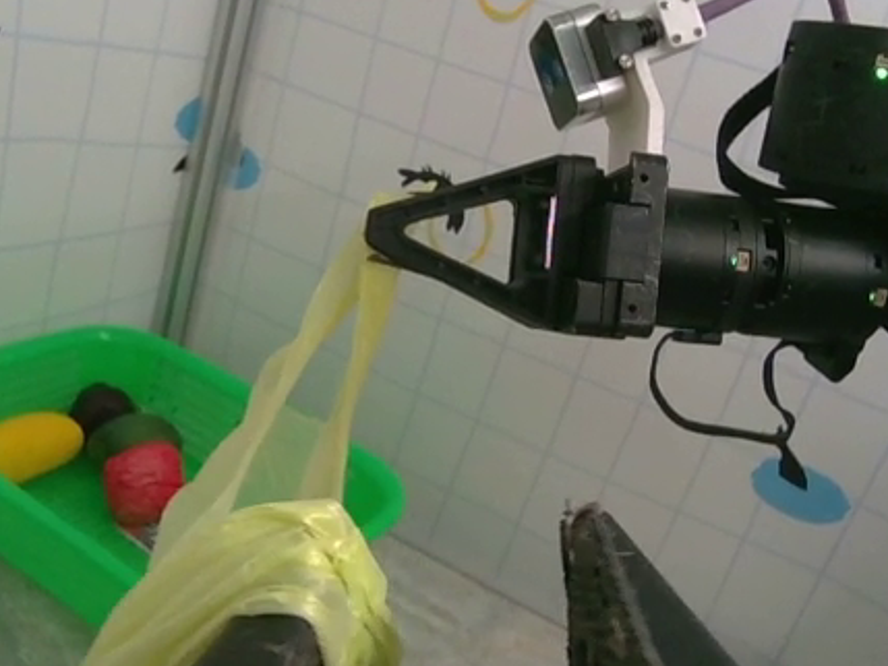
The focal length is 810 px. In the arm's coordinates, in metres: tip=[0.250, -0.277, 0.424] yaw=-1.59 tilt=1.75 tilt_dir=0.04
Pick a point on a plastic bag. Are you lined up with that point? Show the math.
Plastic bag: at (297, 559)
Going straight down, the gripper lands: below the picture
Error right in the picture ≈ -0.018 m
Error up in the picture ≈ -0.014 m, after correcting for the viewing angle (in raw pixels, the point is above the landing spot)
Picture right, in the arm's axes = (cos(yaw), sin(yaw)) = (cos(-1.59), sin(-1.59)) = (-0.019, -1.000)
Picture up, in the arm's axes = (-sin(yaw), cos(yaw)) = (1.000, -0.019)
Move = error right * picture right + error up * picture up = -0.018 * (-0.019, -1.000) + (-0.014) * (1.000, -0.019) = (-0.014, 0.018) m
Goal = tip + move = (0.250, -0.277) + (-0.014, 0.018) = (0.236, -0.259) m
Distance to move = sqrt((-0.014)^2 + 0.018^2) = 0.023 m
Lined up (within 0.02 m)? 0.023 >= 0.02, so no
